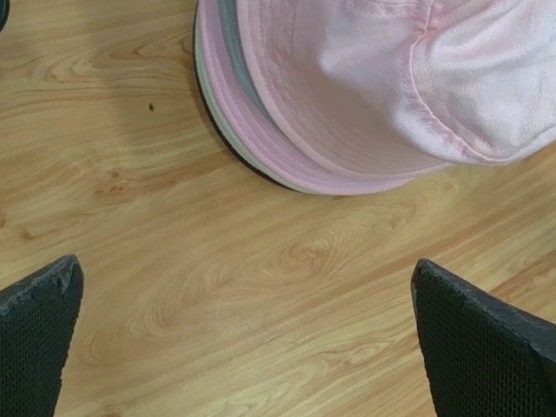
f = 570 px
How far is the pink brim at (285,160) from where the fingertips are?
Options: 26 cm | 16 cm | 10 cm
26 cm
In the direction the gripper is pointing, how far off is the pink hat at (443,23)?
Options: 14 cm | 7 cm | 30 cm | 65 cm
14 cm
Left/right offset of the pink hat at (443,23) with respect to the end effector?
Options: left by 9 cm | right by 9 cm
right by 9 cm
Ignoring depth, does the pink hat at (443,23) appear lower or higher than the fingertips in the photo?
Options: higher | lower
higher
